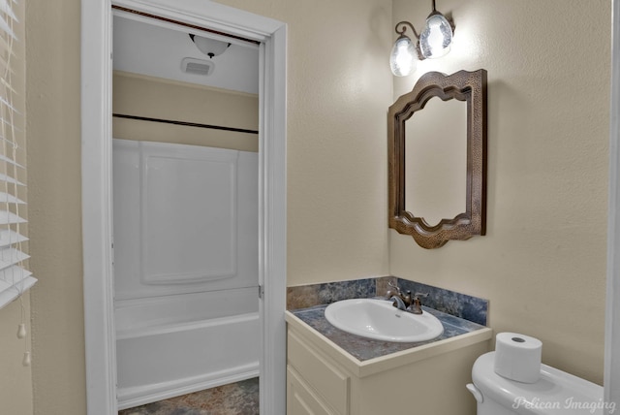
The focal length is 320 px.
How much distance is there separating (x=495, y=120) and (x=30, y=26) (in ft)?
5.55

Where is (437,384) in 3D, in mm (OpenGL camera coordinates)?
(449, -623, -1113)

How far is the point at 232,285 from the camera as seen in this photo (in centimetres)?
300

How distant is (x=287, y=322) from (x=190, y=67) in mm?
2159

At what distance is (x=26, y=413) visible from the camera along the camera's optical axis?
104 centimetres

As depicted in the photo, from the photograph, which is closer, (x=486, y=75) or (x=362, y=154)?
(x=486, y=75)

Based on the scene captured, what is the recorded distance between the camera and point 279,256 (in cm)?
144

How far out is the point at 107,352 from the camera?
3.78 ft

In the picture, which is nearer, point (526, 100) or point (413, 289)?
point (526, 100)

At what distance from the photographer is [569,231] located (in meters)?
1.02

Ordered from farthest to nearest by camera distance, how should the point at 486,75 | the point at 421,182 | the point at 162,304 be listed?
the point at 162,304 > the point at 421,182 > the point at 486,75

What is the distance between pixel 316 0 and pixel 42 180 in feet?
4.55

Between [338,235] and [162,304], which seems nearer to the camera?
[338,235]

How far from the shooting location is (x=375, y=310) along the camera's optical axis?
1.47 m

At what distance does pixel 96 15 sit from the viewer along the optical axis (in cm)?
112

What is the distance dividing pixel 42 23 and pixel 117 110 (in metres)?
1.62

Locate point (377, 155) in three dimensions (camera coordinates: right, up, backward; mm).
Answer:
(358, 275, -1678)

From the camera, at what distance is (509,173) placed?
3.89ft

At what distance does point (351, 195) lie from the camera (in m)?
1.61

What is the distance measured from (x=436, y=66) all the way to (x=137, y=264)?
2612 mm

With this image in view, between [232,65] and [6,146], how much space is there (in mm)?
1888

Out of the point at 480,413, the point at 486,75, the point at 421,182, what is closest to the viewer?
the point at 480,413

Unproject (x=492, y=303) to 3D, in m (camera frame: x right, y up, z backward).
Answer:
(0.72, -0.38, -1.24)
